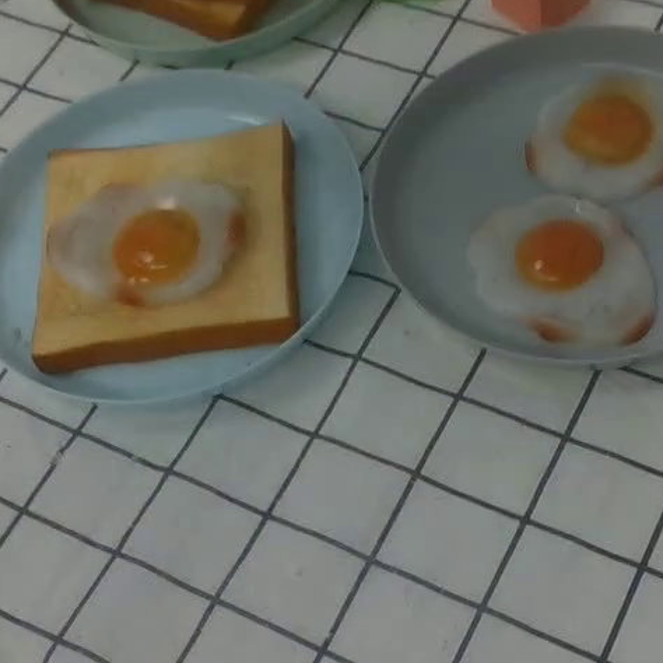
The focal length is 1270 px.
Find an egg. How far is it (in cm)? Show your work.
Pixel: (560, 265)
Edges: (473, 271), (651, 271)
Apparent size = 651 − 473 = 178 px
Actual size ≈ 7.5 cm
Depth = focal length × actual size ÷ apparent size = 1270 × 7.5 ÷ 178 = 53.5 cm
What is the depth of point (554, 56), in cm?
60.1
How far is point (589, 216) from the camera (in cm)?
55.6
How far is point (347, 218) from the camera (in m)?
0.571
